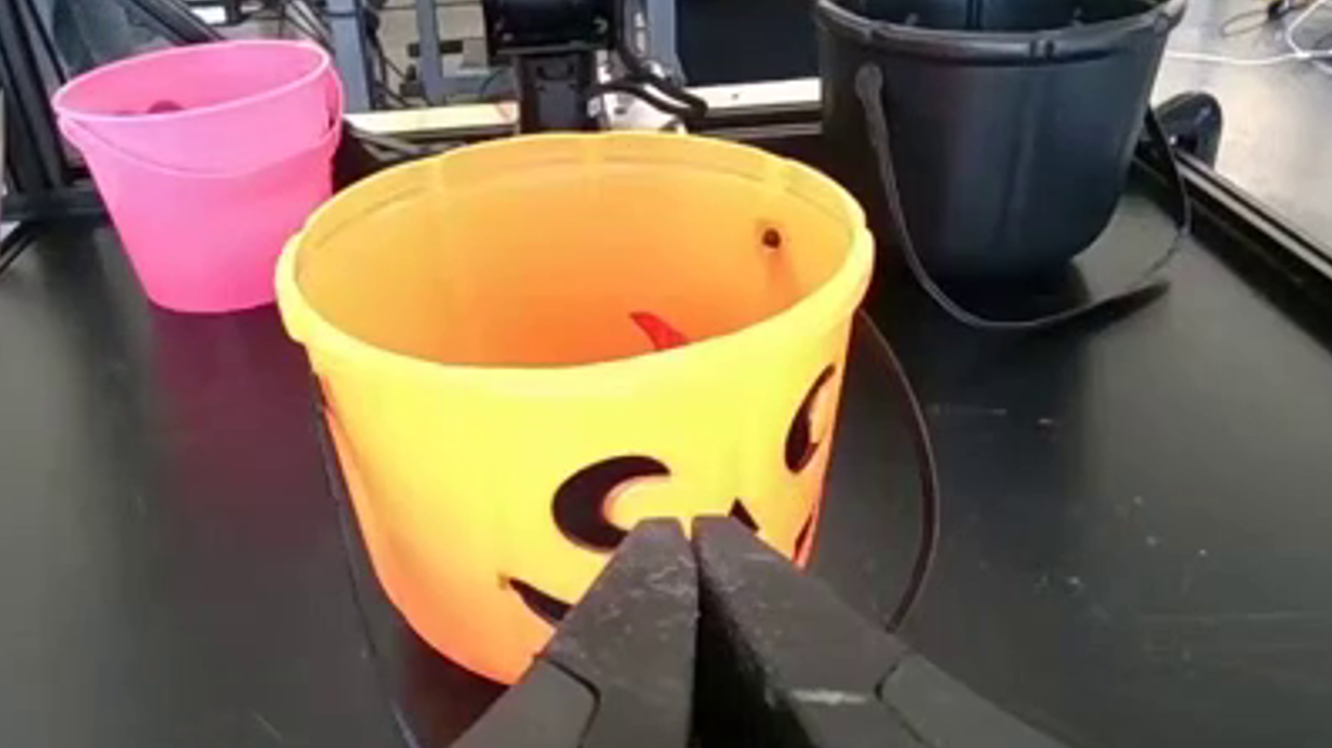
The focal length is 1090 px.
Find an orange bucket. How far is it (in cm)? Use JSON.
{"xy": [572, 296], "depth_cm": 41.0}
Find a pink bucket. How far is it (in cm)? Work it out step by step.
Pixel: (236, 115)
Edges: (55, 107), (340, 107)
Size in the image = 340 - 55 = 285 px
Physical size ≈ 15.4 cm
Depth = focal length · physical size / size in the image = 1090 · 15.4 / 285 = 58.9 cm
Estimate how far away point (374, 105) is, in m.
2.03
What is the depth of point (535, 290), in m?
0.41
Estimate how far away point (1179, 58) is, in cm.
367.8
